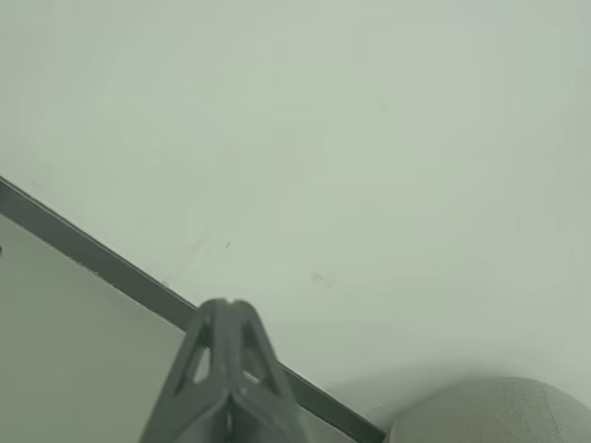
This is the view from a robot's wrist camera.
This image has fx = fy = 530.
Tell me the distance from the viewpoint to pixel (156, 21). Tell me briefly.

About 54.0 cm.

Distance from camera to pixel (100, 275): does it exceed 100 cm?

no

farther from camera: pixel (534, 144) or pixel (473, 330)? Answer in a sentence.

Pixel (473, 330) is further.

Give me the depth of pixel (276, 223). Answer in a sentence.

I'd say 64.8 cm.

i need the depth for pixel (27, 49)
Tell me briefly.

55.3 cm, roughly.

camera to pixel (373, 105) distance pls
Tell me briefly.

Around 57.8 cm.

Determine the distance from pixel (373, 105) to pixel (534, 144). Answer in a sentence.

They're about 17.3 cm apart.

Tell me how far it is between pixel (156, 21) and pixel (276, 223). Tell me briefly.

About 25.8 cm apart.

